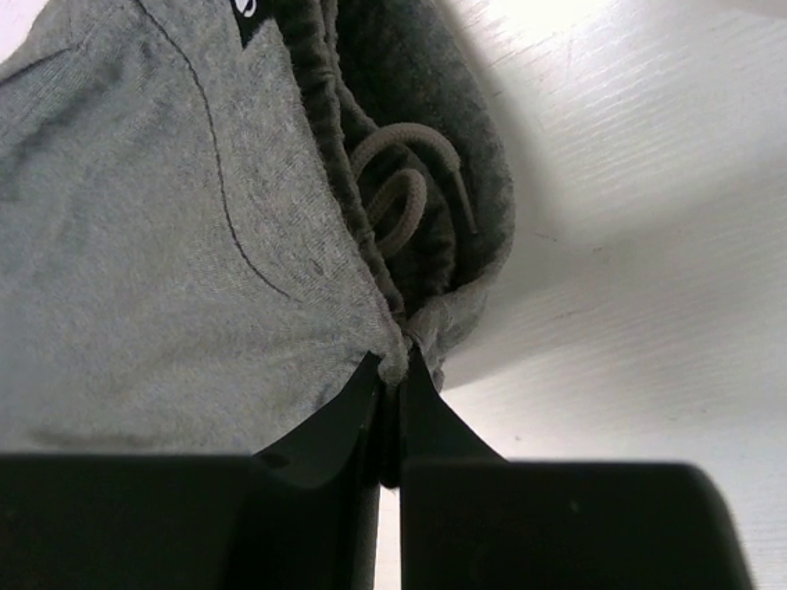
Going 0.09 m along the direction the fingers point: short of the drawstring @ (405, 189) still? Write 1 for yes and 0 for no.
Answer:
0
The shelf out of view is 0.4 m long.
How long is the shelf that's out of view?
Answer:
The shelf is 0.4 m long.
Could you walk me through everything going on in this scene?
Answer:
A pair of dark gripper fingers is pinching the edge of a grey piece of fabric that looks like a garment. The cloth has a curved seam, a gathered band and a cord looping out of it, with a bit of a black and white patch at the top. It all sits over a pale, plain surface.
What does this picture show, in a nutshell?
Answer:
It shows a close-up of a black two-fingered gripper holding the edge of a grey cloth garment above a light surface.
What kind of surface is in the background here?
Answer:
It's a plain, whitish surface.
